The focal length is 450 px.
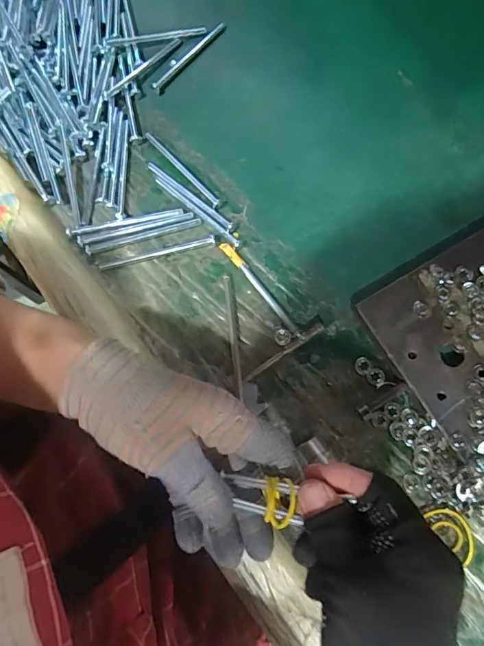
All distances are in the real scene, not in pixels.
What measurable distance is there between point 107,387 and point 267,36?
1.291 ft

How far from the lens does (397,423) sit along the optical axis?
0.35m

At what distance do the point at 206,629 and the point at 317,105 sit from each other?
0.48 meters

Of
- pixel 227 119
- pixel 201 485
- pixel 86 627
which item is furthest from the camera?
pixel 227 119

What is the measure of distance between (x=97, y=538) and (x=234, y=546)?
0.12 metres

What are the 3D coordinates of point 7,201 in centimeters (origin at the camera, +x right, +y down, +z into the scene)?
(-19.6, -10.2, 37.6)

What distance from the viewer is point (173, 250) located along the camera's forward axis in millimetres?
388

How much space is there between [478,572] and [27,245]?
16.65 inches

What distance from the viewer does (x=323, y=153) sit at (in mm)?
419

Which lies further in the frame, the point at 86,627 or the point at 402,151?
the point at 402,151

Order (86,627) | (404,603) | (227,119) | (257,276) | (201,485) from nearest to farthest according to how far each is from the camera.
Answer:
(404,603)
(201,485)
(86,627)
(257,276)
(227,119)

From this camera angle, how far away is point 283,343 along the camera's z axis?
0.36 meters

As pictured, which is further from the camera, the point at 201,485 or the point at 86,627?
the point at 86,627

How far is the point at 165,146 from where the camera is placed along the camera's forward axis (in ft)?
1.36

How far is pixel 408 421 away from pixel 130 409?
0.22 meters

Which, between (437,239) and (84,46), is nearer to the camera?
(437,239)

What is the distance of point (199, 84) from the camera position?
427 millimetres

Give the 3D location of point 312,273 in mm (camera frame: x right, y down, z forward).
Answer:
(61, -42, 383)

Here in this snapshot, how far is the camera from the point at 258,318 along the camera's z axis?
0.37 metres

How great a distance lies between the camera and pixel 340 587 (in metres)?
0.22

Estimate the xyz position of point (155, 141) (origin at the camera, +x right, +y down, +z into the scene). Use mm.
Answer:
(-80, -168, 417)

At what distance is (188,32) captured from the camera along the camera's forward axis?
0.44 metres

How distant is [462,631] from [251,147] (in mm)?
416
